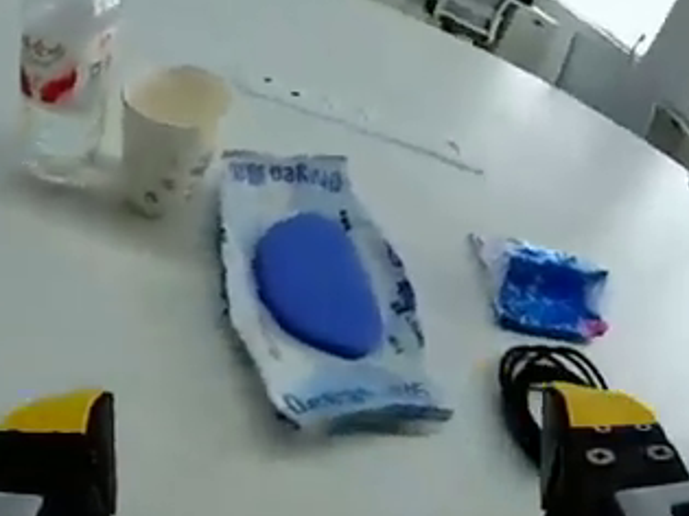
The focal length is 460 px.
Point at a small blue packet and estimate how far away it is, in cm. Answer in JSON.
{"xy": [545, 294], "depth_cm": 36.3}
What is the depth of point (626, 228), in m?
0.583
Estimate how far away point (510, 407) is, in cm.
25.9
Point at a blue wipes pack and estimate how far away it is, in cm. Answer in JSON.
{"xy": [318, 289], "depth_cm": 27.7}
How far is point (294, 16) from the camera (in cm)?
68.1
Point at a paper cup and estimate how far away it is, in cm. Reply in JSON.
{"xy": [176, 108], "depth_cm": 26.6}
